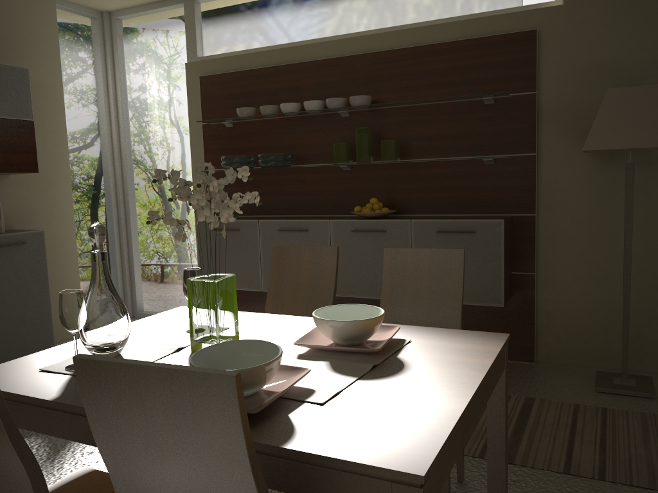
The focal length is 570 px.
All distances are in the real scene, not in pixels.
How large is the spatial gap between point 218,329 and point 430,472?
33.7 inches

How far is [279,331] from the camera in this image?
2.05 m

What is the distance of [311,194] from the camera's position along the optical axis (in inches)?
181

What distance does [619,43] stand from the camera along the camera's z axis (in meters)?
3.56

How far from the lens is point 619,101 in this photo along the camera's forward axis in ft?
10.5

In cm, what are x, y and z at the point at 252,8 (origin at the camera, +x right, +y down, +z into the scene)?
(-64, -200, 480)

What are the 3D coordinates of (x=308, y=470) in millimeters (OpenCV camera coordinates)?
(-41, 449, 1143)

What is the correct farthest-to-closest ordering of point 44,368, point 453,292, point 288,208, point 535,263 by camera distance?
point 288,208 > point 535,263 > point 453,292 > point 44,368

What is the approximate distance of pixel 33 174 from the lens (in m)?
4.71

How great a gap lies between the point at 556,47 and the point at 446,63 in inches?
28.2

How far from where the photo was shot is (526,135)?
382 centimetres

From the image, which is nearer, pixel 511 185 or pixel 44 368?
pixel 44 368

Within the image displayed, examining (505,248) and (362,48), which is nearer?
(505,248)

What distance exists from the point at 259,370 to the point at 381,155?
2.94 metres

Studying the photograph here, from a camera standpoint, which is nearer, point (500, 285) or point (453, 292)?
point (453, 292)

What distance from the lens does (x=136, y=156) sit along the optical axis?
219 inches

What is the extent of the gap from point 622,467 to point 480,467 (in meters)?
0.62

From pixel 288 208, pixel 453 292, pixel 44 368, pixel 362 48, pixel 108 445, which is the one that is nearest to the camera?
pixel 108 445

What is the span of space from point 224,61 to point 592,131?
302 centimetres

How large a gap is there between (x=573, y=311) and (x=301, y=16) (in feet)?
10.1

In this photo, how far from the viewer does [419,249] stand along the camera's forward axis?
2.47m

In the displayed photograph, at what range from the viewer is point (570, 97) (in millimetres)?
3717

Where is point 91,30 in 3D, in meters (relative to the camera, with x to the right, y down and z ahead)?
(-2.23, -2.03, 5.36)
